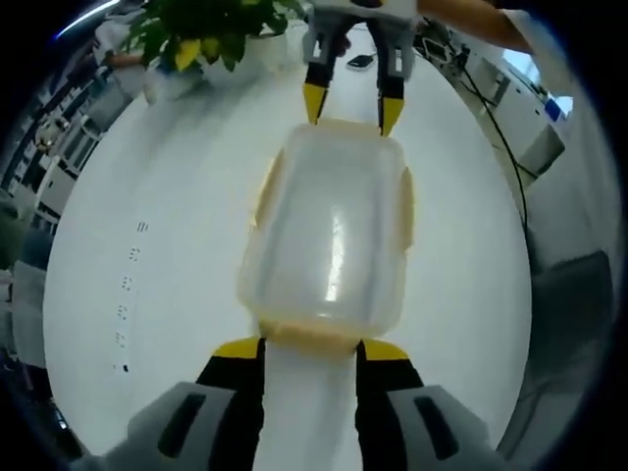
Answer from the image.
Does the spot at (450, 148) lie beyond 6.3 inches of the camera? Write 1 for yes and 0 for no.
1
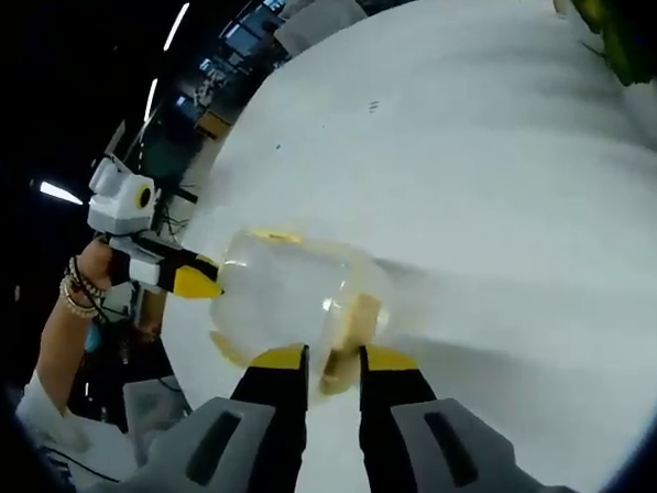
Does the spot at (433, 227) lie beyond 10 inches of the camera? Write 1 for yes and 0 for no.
0
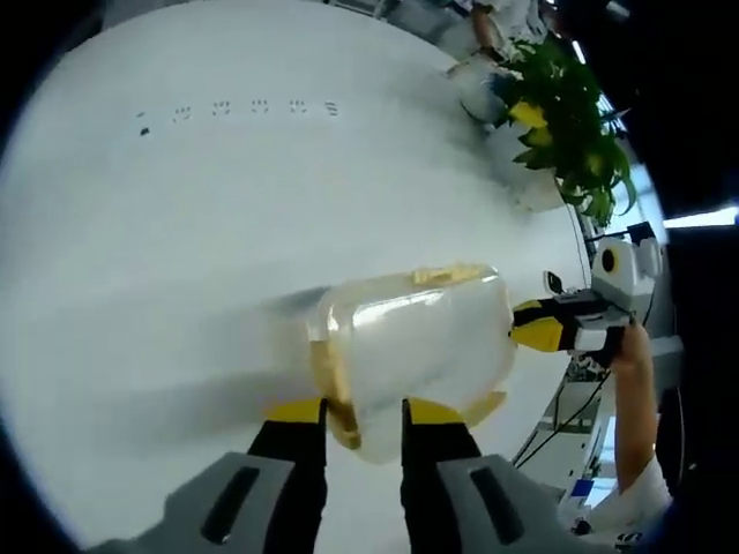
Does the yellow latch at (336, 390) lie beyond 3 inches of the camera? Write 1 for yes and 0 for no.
1
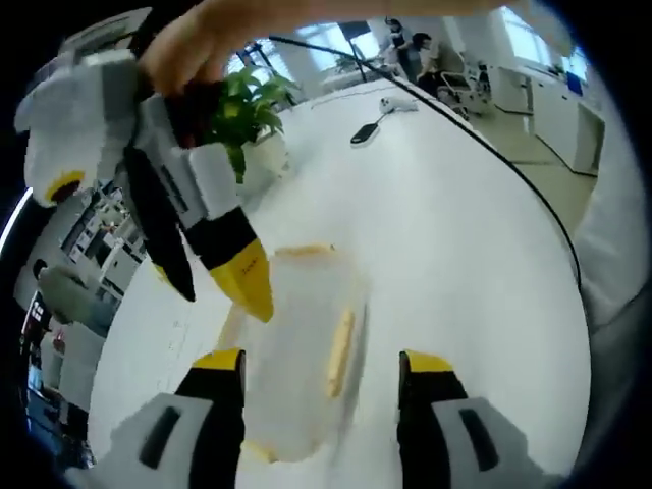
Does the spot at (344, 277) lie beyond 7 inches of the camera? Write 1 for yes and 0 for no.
1
